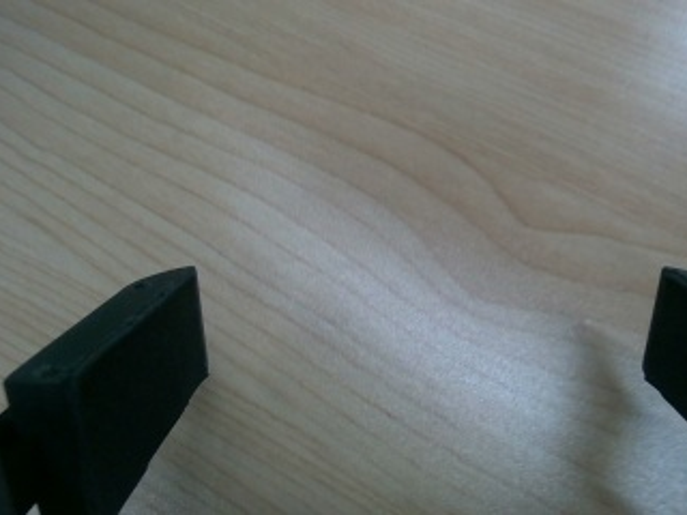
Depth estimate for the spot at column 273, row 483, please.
10.6cm
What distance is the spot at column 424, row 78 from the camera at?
14.7cm
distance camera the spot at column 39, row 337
12.7cm
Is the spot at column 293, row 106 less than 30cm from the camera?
yep
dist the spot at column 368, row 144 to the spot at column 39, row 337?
10.2cm
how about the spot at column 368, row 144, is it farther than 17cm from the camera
nope
